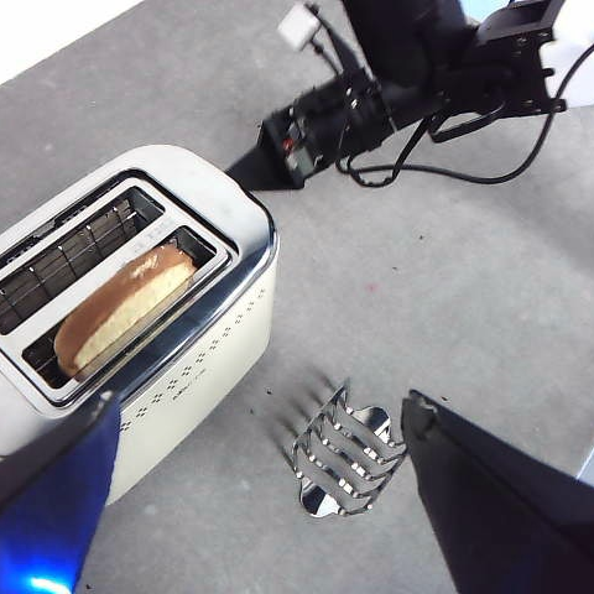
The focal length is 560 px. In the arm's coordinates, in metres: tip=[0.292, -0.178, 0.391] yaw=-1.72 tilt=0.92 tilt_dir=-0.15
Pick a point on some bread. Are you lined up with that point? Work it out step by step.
Bread: pixel (134, 291)
Going straight down, the gripper lands at: (268, 584)
Error right in the image: about -0.076 m
Error up in the image: about 0.129 m
Image right, in the arm's axes = (cos(yaw), sin(yaw)) = (cos(-1.72), sin(-1.72)) = (-0.149, -0.989)
Image up, in the arm's axes = (-sin(yaw), cos(yaw)) = (0.989, -0.149)
Move = error right * image right + error up * image up = -0.076 * (-0.149, -0.989) + 0.129 * (0.989, -0.149) = (0.139, 0.056) m
Target = tip + move = (0.292, -0.178) + (0.139, 0.056) = (0.431, -0.122) m
Distance to move = sqrt(0.139^2 + 0.056^2) = 0.150 m
Lined up (within 0.02 m)? 0.150 >= 0.02, so no
